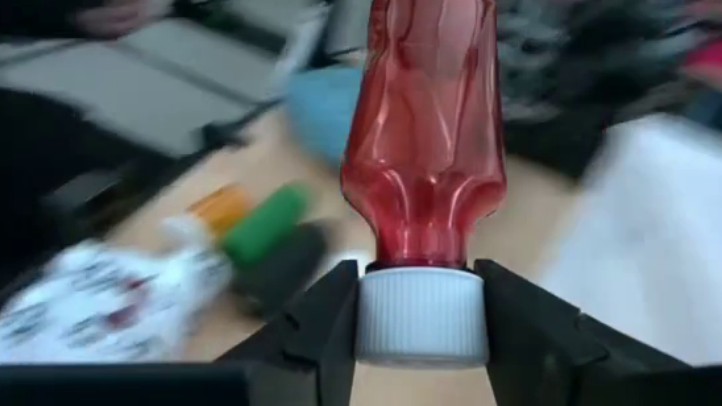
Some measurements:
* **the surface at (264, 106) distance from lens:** 61 cm.
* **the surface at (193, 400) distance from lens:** 3 cm.
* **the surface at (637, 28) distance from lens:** 40 cm.
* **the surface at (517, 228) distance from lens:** 53 cm.
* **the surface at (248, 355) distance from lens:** 6 cm.
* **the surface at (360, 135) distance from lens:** 10 cm.
